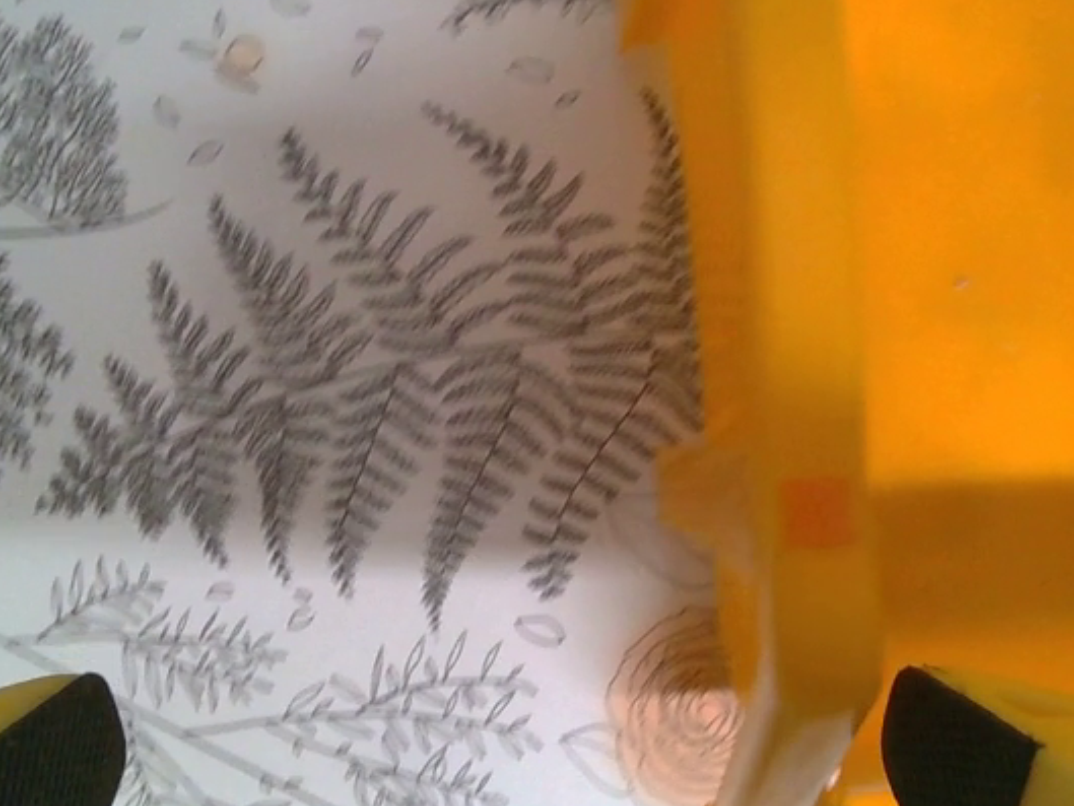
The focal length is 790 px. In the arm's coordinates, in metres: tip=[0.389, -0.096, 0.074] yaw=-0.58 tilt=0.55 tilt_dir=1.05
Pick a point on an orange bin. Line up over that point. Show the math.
Orange bin: pixel (898, 102)
Going straight down, the gripper lands at: (507, 628)
Offset right in the picture ~ 0.076 m
Offset up in the picture ~ 0.099 m
Picture right, in the arm's axes = (cos(yaw), sin(yaw)) = (cos(-0.58), sin(-0.58)) = (0.836, -0.548)
Picture up, in the arm's axes = (-sin(yaw), cos(yaw)) = (0.548, 0.836)
Move = offset right * picture right + offset up * picture up = 0.076 * (0.836, -0.548) + 0.099 * (0.548, 0.836) = (0.118, 0.041) m
New position = tip + move = (0.389, -0.096) + (0.118, 0.041) = (0.507, -0.055) m
Distance to move = sqrt(0.118**2 + 0.041**2) = 0.125 m
Lined up before moving (within 0.02 m)? 0.125 >= 0.02, so no
